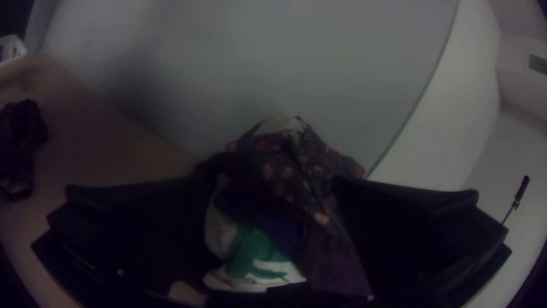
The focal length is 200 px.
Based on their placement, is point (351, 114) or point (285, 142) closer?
point (285, 142)

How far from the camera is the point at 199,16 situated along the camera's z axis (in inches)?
18.88

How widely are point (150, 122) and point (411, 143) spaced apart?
104.6 cm

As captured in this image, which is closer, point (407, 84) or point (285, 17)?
point (285, 17)

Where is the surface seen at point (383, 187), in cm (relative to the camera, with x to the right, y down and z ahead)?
(4.3, 2.2, 6.7)

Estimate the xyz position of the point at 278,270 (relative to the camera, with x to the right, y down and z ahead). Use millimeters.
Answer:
(6, 183, 209)

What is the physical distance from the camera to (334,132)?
0.66 meters

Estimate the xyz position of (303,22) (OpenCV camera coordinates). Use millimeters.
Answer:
(86, -319, 510)

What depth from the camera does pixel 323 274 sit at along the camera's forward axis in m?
0.19

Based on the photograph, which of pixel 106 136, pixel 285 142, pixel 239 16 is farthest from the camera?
pixel 239 16

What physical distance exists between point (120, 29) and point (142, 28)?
10.7 centimetres

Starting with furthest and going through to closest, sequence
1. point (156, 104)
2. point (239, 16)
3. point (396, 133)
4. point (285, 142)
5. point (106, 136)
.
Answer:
point (396, 133) > point (156, 104) > point (239, 16) > point (106, 136) > point (285, 142)

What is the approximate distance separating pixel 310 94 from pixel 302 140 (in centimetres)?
39.3

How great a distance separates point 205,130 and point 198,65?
0.691ft

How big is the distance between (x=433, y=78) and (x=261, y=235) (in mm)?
858

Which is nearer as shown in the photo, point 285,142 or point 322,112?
point 285,142

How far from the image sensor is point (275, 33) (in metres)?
0.52

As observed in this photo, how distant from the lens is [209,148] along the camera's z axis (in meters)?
0.65

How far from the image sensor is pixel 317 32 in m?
0.52

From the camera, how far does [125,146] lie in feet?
1.24

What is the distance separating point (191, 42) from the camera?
0.51m

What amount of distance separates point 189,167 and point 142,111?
30.8 cm

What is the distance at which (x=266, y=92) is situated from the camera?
58.7 cm
